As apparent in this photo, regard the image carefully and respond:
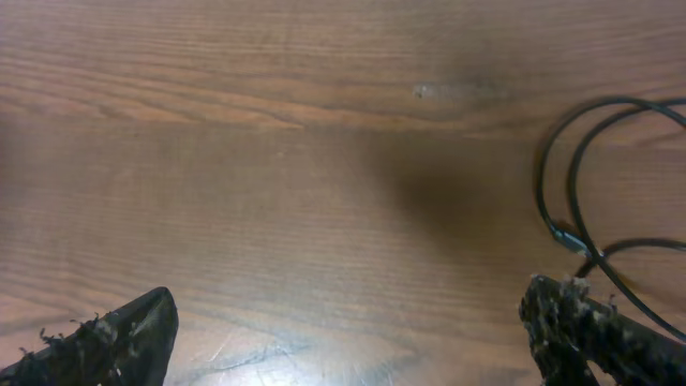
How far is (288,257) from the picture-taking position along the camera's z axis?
0.934 feet

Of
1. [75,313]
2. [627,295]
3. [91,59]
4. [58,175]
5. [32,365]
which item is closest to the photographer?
[32,365]

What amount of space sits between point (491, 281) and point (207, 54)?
0.332m

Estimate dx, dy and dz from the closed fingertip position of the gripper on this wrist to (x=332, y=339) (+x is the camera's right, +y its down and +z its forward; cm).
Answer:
(-0.5, 7.8, 17.1)

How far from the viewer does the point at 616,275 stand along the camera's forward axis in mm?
261

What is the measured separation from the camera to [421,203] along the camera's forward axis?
0.288 metres

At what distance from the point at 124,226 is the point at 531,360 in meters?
0.323

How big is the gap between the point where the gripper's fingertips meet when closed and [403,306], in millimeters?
188

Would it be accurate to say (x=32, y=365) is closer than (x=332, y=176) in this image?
Yes

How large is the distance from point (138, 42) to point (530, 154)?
0.393 m

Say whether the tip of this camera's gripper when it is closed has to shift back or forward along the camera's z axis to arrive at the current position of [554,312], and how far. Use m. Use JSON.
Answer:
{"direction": "back", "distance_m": 0.019}

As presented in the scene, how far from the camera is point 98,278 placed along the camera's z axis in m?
0.294

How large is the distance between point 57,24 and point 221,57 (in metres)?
0.196

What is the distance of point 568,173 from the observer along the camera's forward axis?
0.285m

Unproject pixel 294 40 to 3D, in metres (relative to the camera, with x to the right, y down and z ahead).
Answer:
(-0.045, -0.149, 0.341)

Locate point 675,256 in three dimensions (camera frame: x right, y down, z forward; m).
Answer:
(0.254, 0.049, 0.261)

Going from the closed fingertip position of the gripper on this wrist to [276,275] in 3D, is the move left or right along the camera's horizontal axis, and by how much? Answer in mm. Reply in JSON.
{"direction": "left", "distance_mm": 51}

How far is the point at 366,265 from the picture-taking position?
0.278m

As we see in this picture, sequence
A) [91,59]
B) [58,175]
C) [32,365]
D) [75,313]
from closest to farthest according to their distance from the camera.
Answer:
[32,365]
[75,313]
[58,175]
[91,59]

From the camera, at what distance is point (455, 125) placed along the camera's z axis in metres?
0.304

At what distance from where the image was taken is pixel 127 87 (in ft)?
1.124

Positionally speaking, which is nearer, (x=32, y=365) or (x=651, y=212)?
(x=32, y=365)

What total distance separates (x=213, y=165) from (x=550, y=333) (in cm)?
29.0

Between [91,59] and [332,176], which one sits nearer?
[332,176]

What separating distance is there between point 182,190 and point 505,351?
11.49 inches

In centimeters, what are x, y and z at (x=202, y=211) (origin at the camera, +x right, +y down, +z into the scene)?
(-12.0, 1.8, 30.1)

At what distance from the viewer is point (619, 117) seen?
0.964ft
